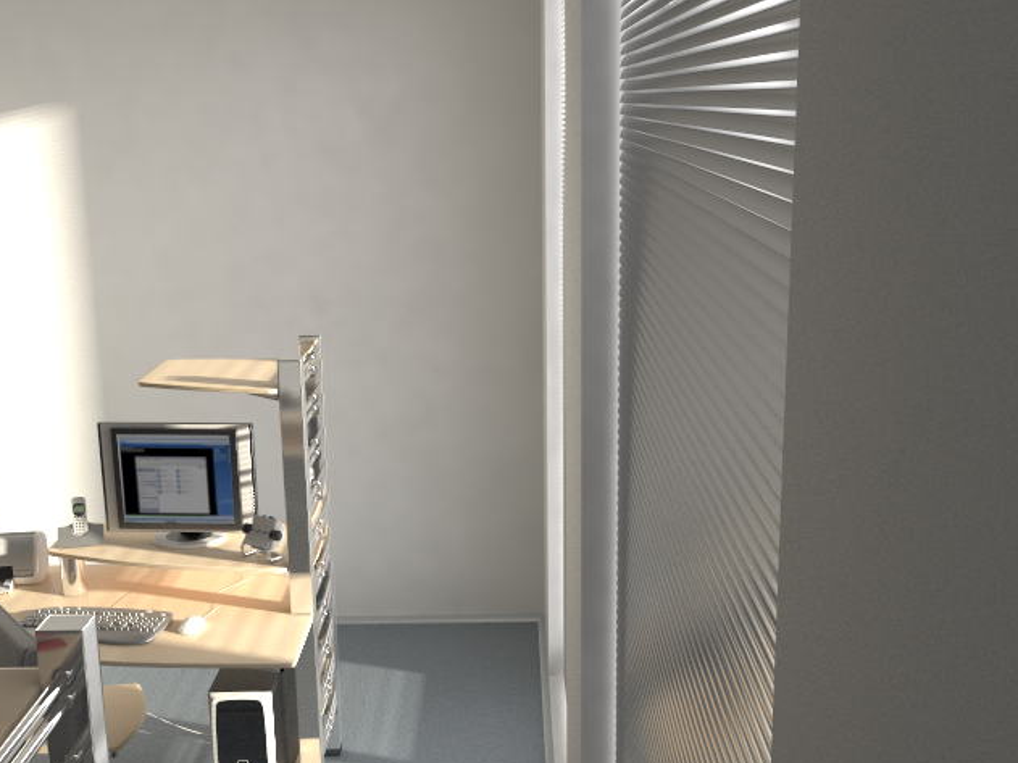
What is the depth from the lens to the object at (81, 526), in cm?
485.5
